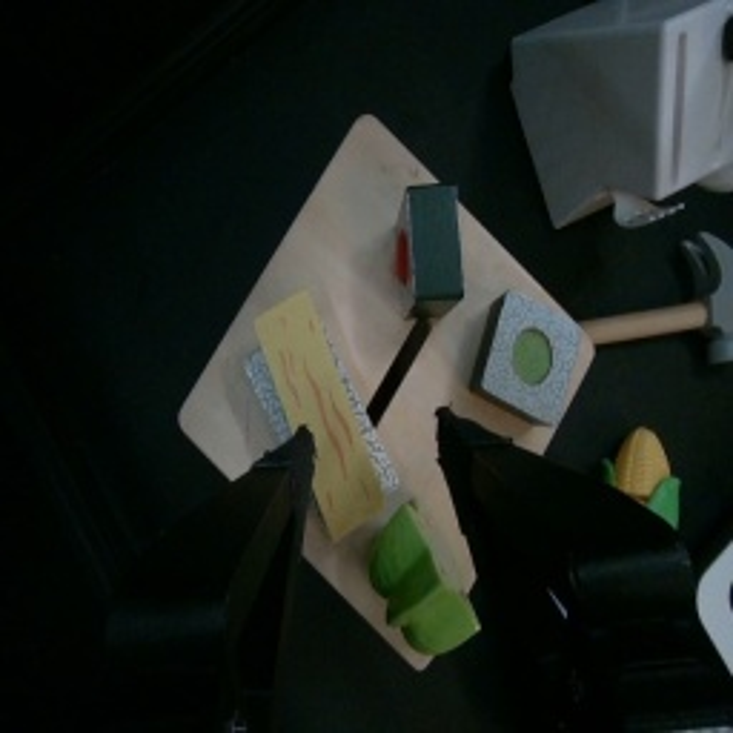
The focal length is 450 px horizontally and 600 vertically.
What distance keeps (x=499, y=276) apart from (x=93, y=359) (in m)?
0.27

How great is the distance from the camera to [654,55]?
21.5 cm

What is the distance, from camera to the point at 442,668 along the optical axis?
0.31 m

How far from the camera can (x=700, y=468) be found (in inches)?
13.23

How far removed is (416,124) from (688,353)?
244 millimetres

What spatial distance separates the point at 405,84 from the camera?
32.7cm

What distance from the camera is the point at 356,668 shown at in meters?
0.30

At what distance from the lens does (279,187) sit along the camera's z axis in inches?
12.46

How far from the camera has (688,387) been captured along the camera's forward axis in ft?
1.11

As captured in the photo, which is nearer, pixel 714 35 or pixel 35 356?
pixel 714 35

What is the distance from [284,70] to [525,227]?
195 mm

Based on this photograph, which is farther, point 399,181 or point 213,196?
point 213,196

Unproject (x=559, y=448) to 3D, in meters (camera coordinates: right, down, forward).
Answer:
(0.143, 0.044, 0.333)

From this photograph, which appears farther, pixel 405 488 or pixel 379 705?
pixel 379 705

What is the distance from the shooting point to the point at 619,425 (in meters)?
0.34

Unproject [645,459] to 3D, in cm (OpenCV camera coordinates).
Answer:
(19.9, 4.8, 31.9)

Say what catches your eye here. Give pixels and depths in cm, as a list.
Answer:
- egg sushi [333, 425]: 18.2 cm
- cucumber roll [531, 350]: 20.1 cm
- wooden board [287, 273]: 21.9 cm
- dark green block [433, 241]: 18.2 cm

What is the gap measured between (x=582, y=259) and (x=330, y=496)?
0.25m
